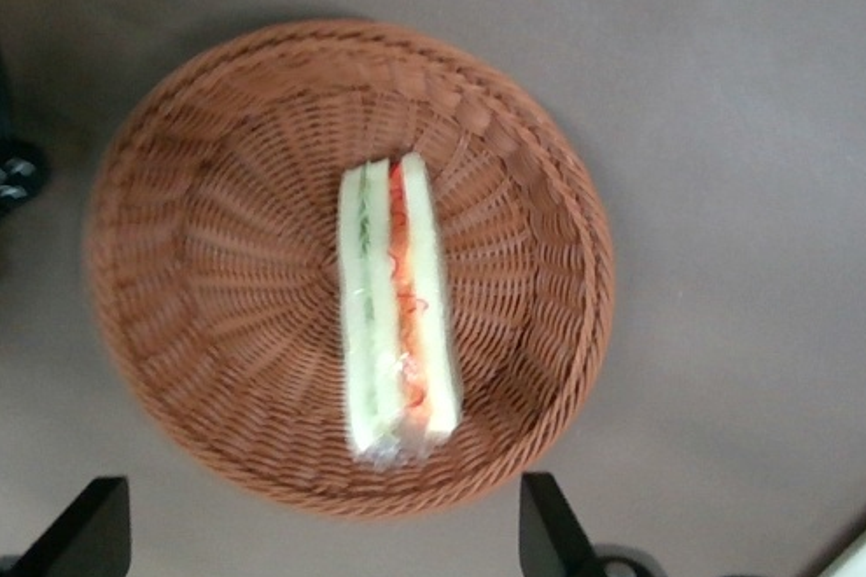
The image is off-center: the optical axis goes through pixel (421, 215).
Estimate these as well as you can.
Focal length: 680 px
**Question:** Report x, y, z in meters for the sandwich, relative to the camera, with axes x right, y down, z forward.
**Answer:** (-0.010, 0.044, 0.309)

